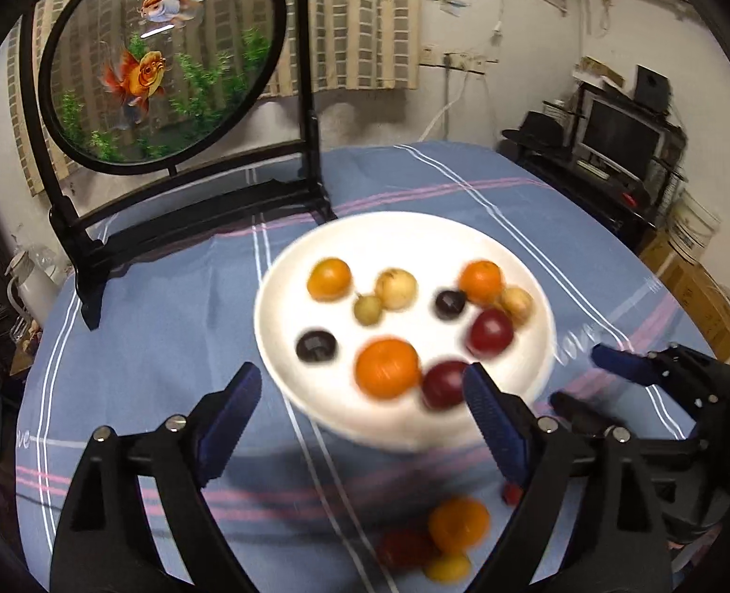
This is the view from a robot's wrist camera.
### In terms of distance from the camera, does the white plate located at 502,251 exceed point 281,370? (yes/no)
yes

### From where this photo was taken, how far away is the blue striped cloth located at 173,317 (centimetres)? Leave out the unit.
24.5

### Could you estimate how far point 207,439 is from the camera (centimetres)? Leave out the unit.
6.8

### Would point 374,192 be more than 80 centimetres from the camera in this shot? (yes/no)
no

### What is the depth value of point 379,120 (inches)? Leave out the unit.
36.0

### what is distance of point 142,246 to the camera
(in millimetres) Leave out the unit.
286

